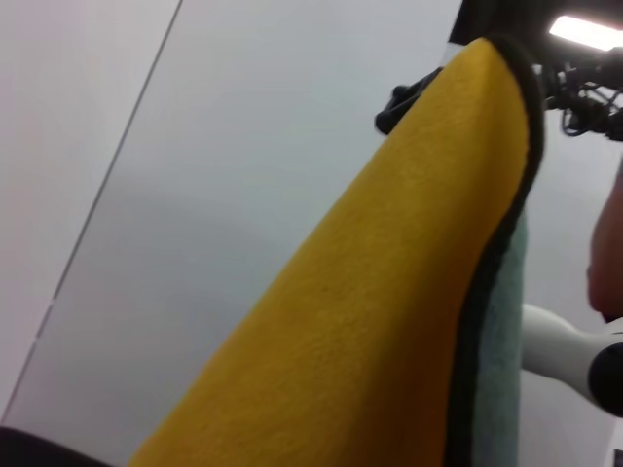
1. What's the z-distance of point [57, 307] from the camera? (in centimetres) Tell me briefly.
78.8 cm.
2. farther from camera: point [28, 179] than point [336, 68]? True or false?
False
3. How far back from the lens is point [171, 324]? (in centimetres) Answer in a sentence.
Its depth is about 79.9 cm.
